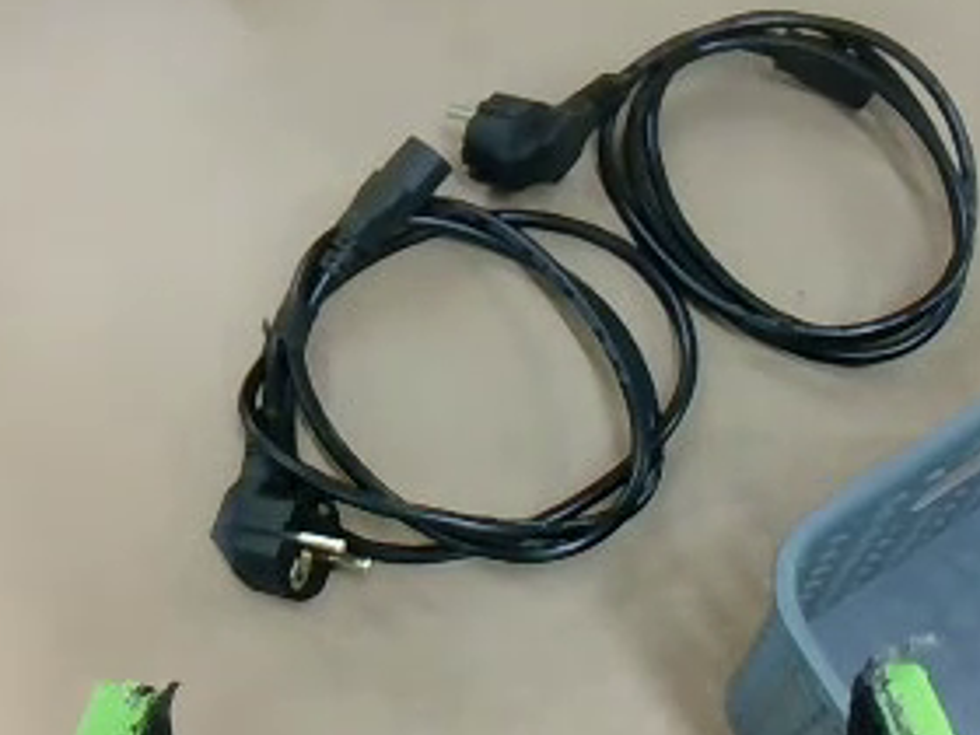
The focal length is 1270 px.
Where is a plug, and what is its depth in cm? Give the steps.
Location: (274, 533)
Edge pixels: (249, 587), (316, 497)
Span in pixels = sqrt((316 - 249)**2 + (587 - 497)**2) = 112 px
Physical span ~ 3.7 cm
Distance from the camera = focal length * physical span / span in pixels = 1270 * 3.7 / 112 = 42.0 cm
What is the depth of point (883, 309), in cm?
48.3
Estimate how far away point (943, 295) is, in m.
0.457
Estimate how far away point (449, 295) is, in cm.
48.1
